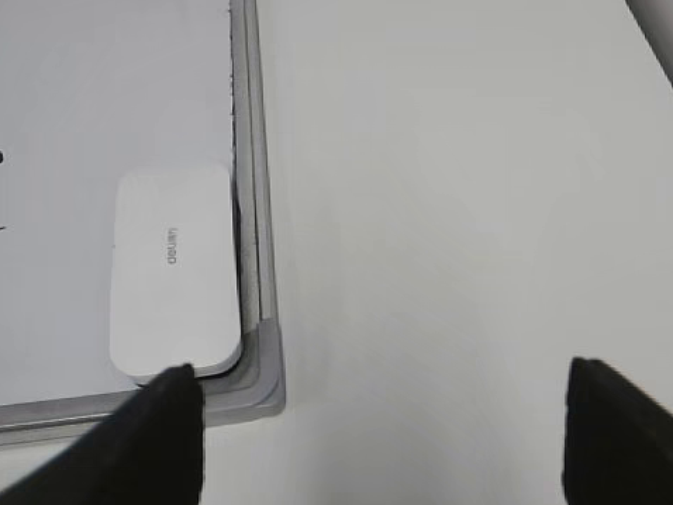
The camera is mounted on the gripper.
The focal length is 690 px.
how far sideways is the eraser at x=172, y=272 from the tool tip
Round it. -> Left 10 cm.
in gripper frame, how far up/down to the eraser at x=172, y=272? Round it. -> Down 8 cm.
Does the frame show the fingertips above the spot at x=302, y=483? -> Yes.
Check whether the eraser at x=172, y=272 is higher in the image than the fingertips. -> Yes.
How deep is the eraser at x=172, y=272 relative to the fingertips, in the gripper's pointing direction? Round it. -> 23 cm.
